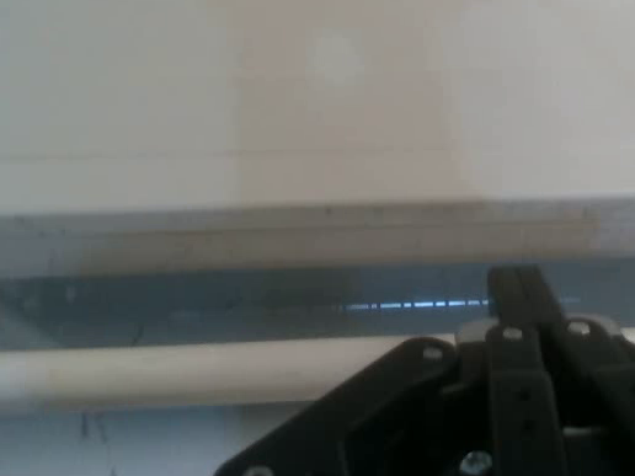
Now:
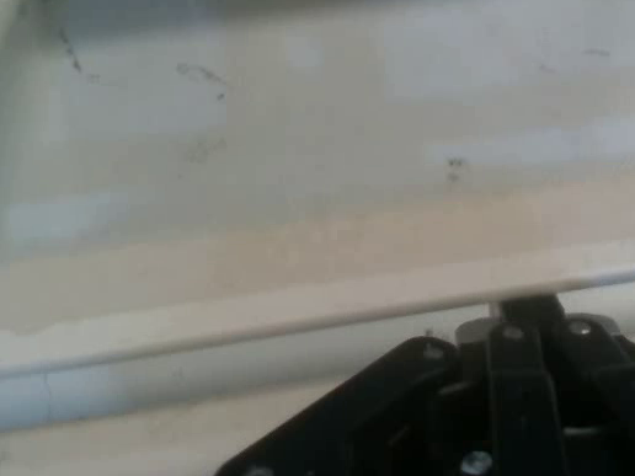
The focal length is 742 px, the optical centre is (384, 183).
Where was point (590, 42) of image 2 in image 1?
out of view
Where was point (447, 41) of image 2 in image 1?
out of view
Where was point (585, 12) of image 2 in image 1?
out of view
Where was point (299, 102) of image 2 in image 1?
out of view
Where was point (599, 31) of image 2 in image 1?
out of view
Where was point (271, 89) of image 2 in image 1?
out of view
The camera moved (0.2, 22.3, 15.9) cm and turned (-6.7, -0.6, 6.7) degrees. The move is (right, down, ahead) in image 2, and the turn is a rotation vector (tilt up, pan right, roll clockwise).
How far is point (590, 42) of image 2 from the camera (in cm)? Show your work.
In image 1: out of view, so can't triangulate
Estimated depth: about 34.4 cm
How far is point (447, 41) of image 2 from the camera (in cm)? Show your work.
In image 1: out of view, so can't triangulate
Estimated depth: about 34.5 cm
